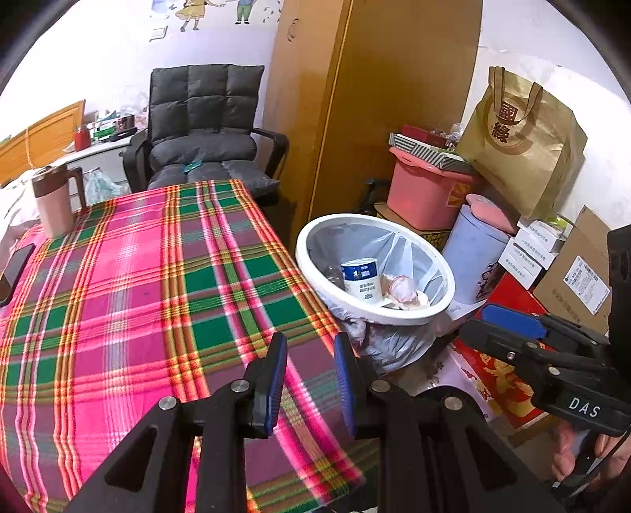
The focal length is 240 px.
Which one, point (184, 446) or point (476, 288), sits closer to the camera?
point (184, 446)

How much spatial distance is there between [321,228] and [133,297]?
0.298 metres

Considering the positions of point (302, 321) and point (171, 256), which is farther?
point (171, 256)

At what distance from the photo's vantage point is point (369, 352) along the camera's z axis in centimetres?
29.8

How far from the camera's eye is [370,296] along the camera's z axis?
1.006 ft

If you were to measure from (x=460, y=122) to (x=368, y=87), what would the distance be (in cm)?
43.8

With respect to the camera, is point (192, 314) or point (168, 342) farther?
point (192, 314)

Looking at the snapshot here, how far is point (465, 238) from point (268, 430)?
2.230 feet

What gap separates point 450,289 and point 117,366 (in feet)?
1.330

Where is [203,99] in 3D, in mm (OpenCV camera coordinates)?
(-386, -623, 621)

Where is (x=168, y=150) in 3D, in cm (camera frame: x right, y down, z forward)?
(-51.8, -44.9, 66.7)

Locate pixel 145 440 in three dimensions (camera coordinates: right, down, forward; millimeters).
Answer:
(-51, 50, 48)

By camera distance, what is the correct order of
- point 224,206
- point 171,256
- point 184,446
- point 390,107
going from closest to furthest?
point 184,446, point 171,256, point 224,206, point 390,107

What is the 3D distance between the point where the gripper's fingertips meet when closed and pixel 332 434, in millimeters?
90

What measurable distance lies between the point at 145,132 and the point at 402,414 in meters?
1.106

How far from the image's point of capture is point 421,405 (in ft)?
0.227

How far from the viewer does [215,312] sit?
227 mm

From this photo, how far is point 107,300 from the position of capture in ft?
0.664

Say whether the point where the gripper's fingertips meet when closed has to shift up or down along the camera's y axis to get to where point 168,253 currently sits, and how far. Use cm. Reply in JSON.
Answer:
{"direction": "up", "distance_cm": 6.6}

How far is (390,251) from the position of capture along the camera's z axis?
1.433ft

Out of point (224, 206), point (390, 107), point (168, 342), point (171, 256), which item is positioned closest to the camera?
point (168, 342)

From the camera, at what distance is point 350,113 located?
0.547 m

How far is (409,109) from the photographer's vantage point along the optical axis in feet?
1.886

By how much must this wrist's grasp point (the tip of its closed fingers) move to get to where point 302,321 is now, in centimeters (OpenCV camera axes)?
(-1.0, 1.0, 10.6)

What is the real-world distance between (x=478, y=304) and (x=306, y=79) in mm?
888

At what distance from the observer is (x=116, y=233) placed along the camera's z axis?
293 millimetres

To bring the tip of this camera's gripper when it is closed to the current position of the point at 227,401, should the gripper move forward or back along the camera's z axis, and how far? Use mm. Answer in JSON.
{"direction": "back", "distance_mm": 61}
